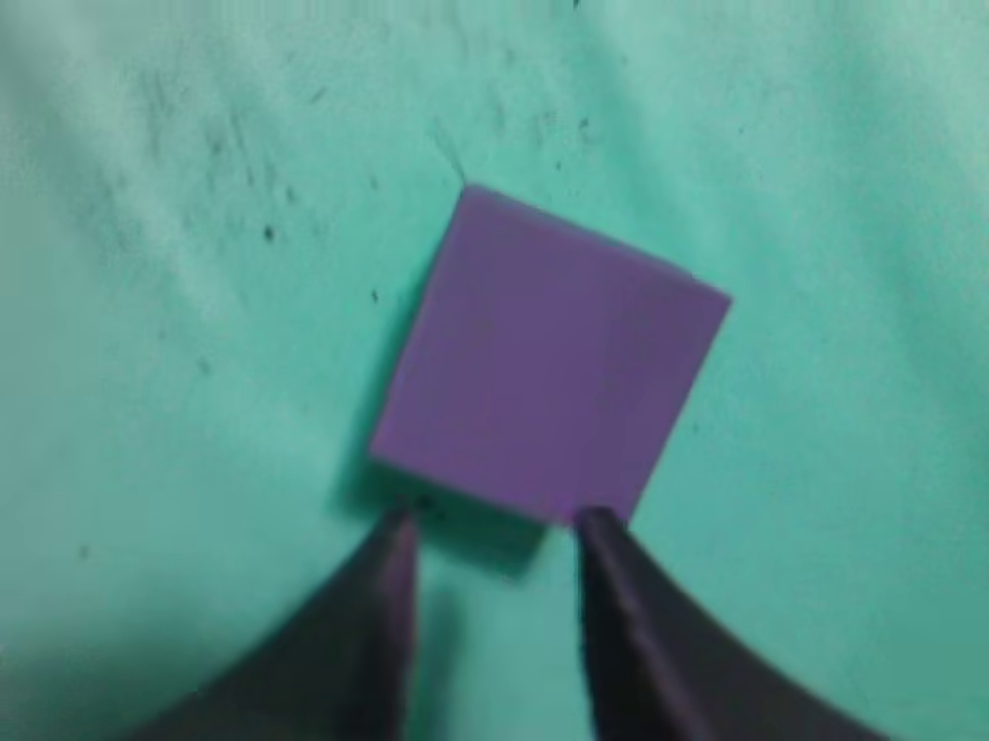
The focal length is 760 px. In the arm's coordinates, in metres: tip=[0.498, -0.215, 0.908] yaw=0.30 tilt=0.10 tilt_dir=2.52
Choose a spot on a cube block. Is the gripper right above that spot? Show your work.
Cube block: at (549, 380)
Spot straight below the gripper: (497, 413)
Gap right in the image ~ 0.010 m
Gap up in the image ~ 0.006 m
Image right, in the arm's axes = (cos(yaw), sin(yaw)) = (cos(0.30), sin(0.30)) = (0.955, 0.296)
Image up, in the arm's axes = (-sin(yaw), cos(yaw)) = (-0.296, 0.955)
Move = gap right * image right + gap up * image up = 0.010 * (0.955, 0.296) + 0.006 * (-0.296, 0.955) = (0.008, 0.009) m
Goal = tip + move = (0.498, -0.215) + (0.008, 0.009) = (0.506, -0.206) m
Length of the move = sqrt(0.008**2 + 0.009**2) = 0.012 m
Lined up (within 0.02 m)? 0.012 < 0.02, so yes
